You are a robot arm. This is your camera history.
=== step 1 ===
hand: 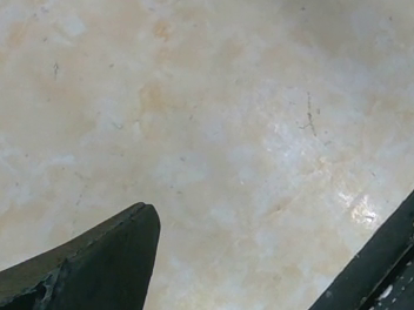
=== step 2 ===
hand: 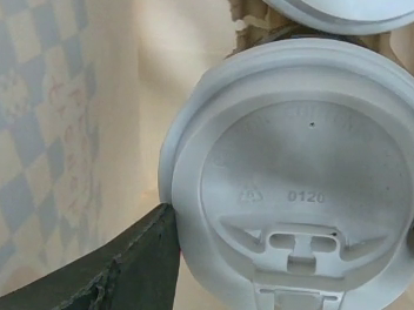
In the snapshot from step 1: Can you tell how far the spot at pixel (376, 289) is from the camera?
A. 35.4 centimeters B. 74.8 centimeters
A
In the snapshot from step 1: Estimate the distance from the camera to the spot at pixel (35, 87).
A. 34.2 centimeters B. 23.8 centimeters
A
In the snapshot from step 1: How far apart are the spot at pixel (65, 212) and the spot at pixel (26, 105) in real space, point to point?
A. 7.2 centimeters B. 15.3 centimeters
A
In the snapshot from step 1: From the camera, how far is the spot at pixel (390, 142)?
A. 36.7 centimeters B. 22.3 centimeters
A
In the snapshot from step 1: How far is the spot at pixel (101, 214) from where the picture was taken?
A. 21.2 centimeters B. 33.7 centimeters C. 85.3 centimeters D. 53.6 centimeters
B
